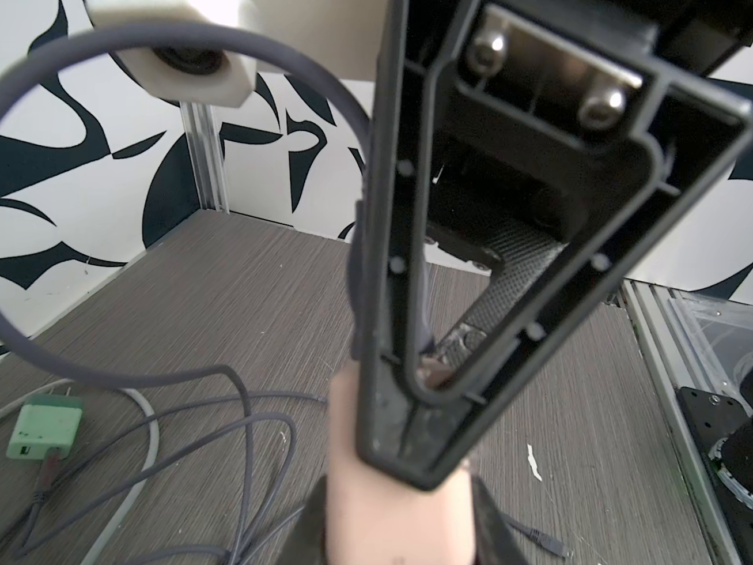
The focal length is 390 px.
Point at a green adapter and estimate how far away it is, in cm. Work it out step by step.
Location: (47, 422)
Edges: (36, 459), (54, 395)
Span in the image = √((54 - 36)² + (459 - 395)²) = 66 px
Real span ≈ 6.0 cm
Depth = focal length · real span / span in the image = 390 · 6.0 / 66 = 35.5 cm
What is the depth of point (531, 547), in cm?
33.3
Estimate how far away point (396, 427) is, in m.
0.07
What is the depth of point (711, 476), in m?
0.39
